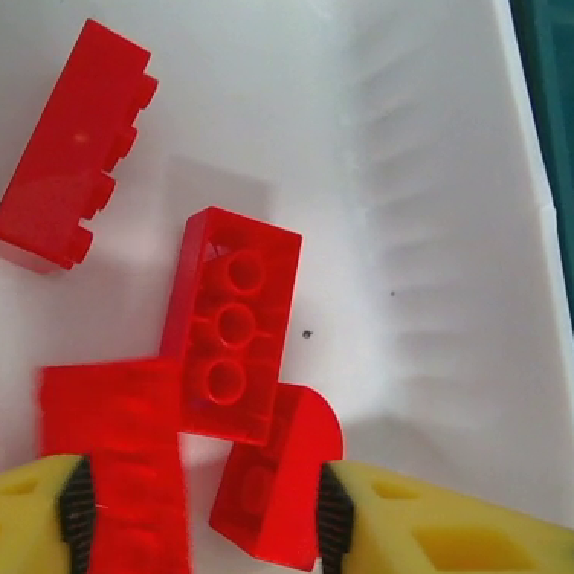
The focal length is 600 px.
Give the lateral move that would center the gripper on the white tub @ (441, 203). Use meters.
0.076 right
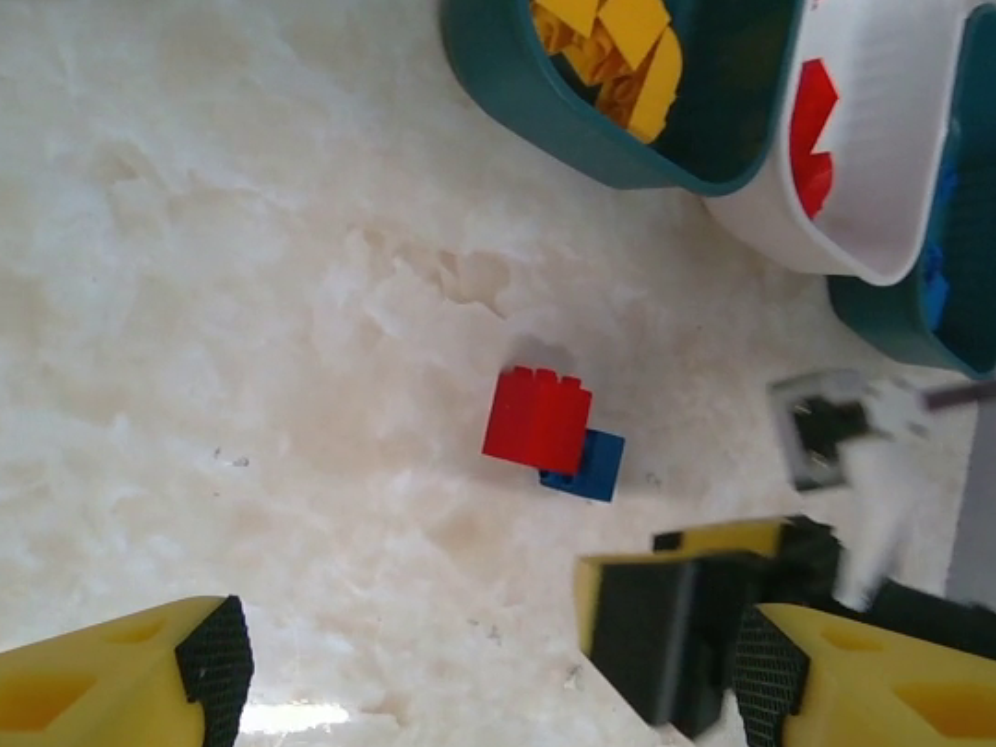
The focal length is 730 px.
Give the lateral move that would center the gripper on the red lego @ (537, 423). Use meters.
0.019 right
